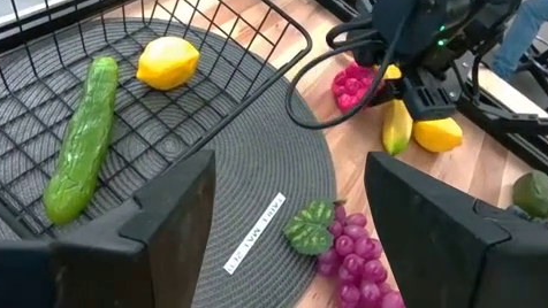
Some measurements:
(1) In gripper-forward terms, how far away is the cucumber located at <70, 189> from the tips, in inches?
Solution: 5.9 inches
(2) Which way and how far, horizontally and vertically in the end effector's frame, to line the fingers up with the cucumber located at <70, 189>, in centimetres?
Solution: Left: 15.9 centimetres and down: 10.4 centimetres
